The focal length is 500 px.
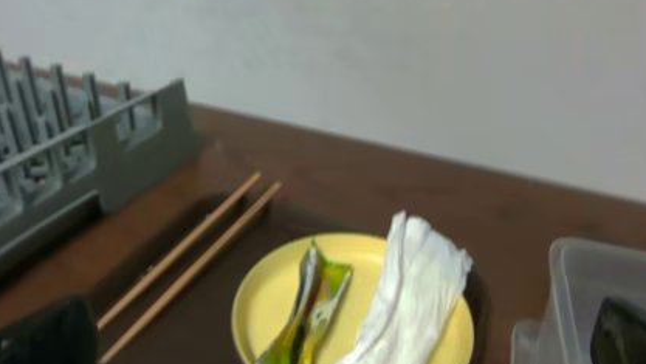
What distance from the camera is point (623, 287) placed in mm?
352

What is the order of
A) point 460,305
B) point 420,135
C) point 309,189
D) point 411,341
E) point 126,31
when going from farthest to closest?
point 126,31
point 420,135
point 309,189
point 460,305
point 411,341

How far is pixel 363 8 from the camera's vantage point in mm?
583

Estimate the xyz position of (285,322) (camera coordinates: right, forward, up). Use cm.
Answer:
(-2.7, 37.9, -10.4)

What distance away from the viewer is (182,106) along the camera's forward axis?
0.577 meters

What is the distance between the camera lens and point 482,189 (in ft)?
1.916

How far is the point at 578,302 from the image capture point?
0.362 meters

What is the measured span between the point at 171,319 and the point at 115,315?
0.142 ft

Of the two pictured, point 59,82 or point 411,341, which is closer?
point 411,341

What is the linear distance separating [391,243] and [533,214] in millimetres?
204

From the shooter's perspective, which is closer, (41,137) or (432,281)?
(432,281)

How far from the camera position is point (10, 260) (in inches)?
16.89

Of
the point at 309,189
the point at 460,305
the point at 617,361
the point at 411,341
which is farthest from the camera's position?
the point at 309,189

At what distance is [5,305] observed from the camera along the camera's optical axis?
0.410m

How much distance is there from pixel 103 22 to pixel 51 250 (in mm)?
407

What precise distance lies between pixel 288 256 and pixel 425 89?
28.1 cm

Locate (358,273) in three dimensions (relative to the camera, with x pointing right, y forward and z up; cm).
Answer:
(3.2, 44.8, -8.0)

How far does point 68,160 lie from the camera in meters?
0.461

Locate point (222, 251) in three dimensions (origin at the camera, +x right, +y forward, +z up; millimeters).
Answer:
(-93, 473, -64)

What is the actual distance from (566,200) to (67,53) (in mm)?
750

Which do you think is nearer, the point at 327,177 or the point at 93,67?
the point at 327,177

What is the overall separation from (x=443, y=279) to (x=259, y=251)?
0.171m

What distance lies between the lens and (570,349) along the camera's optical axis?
0.898 feet
